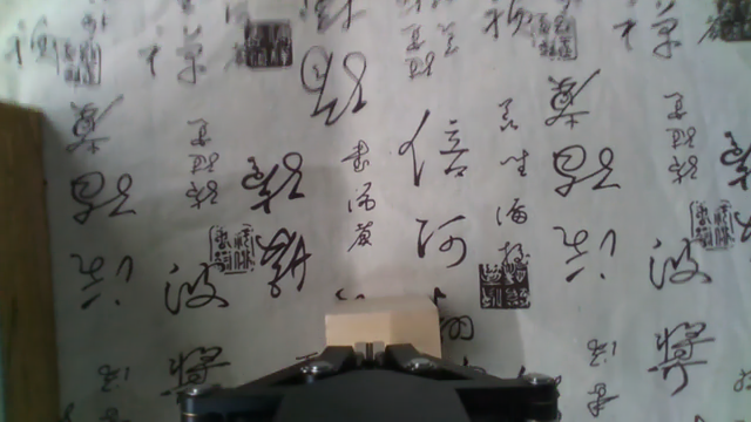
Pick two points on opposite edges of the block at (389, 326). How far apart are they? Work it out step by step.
Physical size ≈ 5.9 cm
Endpoints: (325, 326), (439, 326)
Size in pixels = 439 − 325 = 114 px
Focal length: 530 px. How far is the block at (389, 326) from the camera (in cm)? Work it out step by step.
Depth = focal length × physical size ÷ size in pixels = 530 × 5.9 ÷ 114 = 27.4 cm
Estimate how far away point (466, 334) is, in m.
0.331
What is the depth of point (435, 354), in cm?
27.5
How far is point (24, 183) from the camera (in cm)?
32.2
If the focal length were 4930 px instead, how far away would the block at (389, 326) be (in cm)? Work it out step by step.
Depth = focal length × physical size ÷ size in pixels = 4930 × 5.9 ÷ 114 = 255.1 cm
